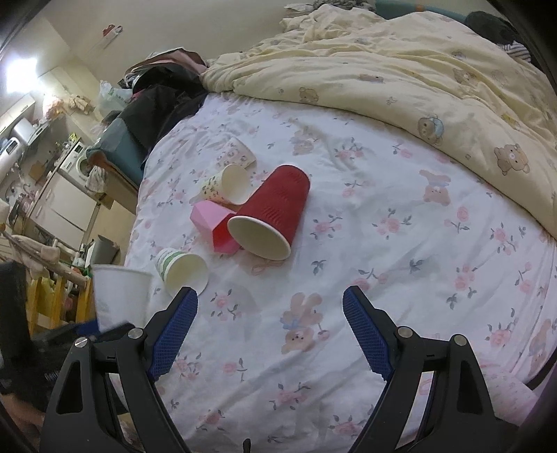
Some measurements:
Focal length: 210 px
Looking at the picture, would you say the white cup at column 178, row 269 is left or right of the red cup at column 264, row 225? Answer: left
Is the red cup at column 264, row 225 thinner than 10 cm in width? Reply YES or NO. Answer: YES.
